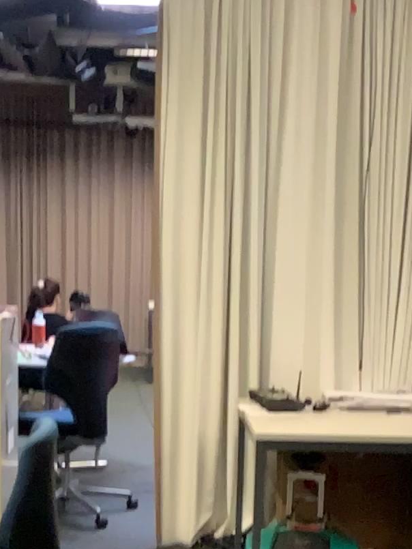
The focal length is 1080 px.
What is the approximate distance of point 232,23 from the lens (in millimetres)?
4800

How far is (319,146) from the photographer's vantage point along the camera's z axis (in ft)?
15.9

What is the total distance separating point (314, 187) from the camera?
15.9 ft

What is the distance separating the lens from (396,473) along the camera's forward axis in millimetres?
4844

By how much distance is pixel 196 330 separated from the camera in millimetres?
4834

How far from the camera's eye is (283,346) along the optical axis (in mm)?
4920

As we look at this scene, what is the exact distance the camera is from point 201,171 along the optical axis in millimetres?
4810

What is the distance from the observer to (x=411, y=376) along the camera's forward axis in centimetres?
491

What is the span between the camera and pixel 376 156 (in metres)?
4.85
